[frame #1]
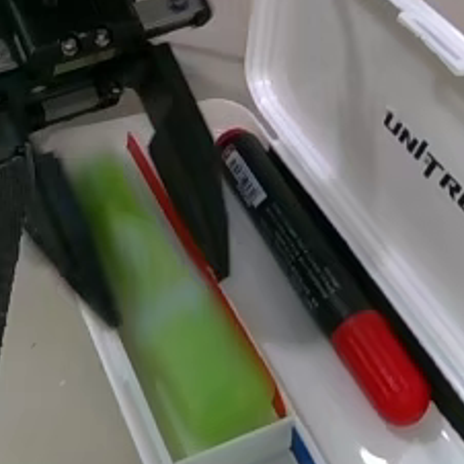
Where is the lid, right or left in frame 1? Right
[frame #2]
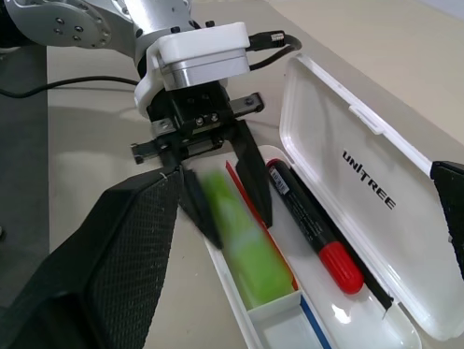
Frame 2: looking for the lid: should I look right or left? Right
